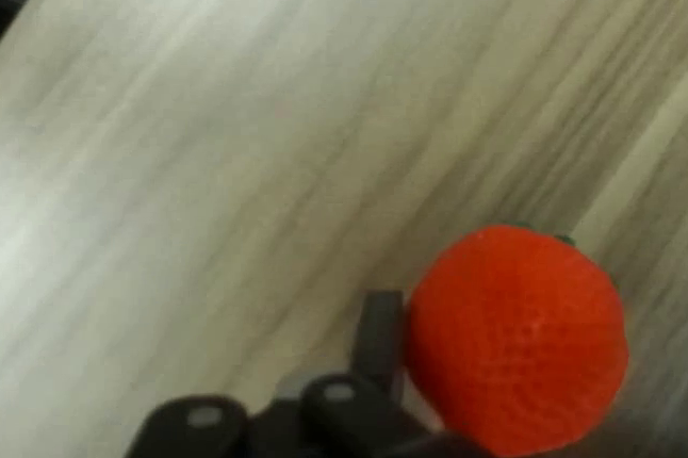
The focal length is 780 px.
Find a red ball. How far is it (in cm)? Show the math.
Location: (516, 341)
Edge pixels: (419, 283), (613, 398)
Size in the image = sqrt((613 - 419)**2 + (398 - 283)**2) = 226 px
Physical size ~ 4.4 cm
Depth = focal length * physical size / size in the image = 780 * 4.4 / 226 = 15.2 cm
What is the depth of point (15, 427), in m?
0.167
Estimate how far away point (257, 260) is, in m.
0.170
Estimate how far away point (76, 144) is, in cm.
16.1
